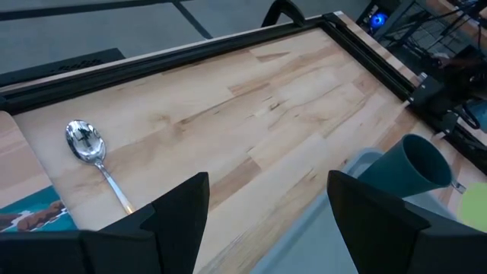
Where would you grab the spoon at (90, 152), its right or left side, to pull it out toward the nearest side edge of the image? Answer: left
Answer false or true: in the wrist camera view, the gripper is to the left of the spoon at (90, 152). Answer: false
